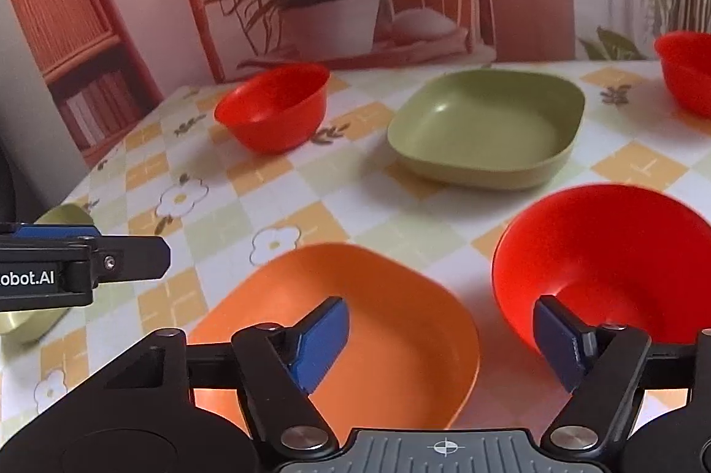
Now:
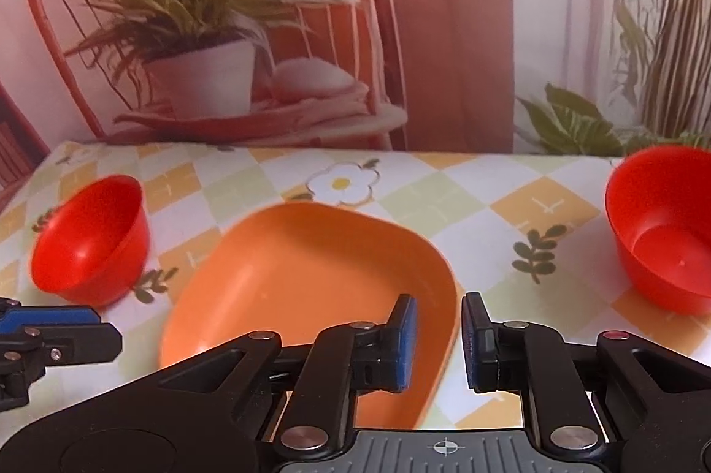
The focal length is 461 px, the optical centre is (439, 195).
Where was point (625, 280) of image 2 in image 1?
[674, 107]
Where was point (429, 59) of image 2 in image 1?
[513, 9]
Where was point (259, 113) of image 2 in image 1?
[379, 51]
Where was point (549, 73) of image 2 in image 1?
[600, 19]
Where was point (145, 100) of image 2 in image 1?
[272, 45]
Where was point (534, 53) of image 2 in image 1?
[587, 4]
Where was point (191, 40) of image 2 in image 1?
out of view
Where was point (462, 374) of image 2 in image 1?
[585, 147]
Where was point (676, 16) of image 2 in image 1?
out of view
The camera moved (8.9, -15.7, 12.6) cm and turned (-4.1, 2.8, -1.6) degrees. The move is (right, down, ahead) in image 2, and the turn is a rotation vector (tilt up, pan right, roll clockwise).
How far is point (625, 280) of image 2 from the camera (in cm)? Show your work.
In image 1: (674, 107)
Lens distortion: too large to triangulate
Depth by eye: about 26.2 cm
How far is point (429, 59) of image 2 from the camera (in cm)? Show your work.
In image 1: (513, 9)
Lens distortion: too large to triangulate
Depth by eye: about 44.0 cm
